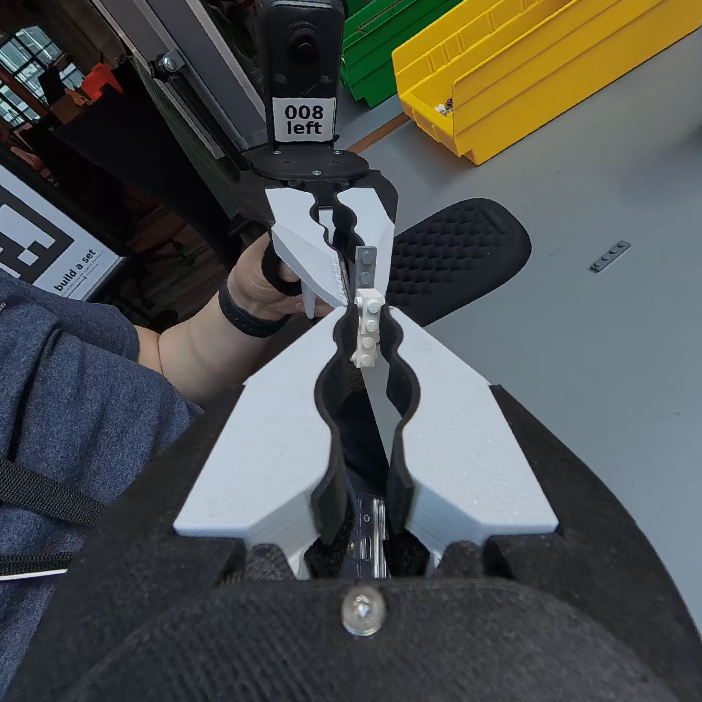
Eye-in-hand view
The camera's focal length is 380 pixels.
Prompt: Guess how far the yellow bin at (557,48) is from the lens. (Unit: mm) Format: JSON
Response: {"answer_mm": 364}

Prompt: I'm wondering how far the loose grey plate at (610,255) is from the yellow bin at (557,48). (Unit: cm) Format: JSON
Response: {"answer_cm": 23.8}

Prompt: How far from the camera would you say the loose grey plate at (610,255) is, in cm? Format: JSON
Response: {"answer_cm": 28.7}

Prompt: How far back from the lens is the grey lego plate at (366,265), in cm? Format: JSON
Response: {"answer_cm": 15.2}

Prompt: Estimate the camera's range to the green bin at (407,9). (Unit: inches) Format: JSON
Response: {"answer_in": 22.8}

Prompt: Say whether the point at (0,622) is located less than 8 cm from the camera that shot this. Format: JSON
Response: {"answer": false}

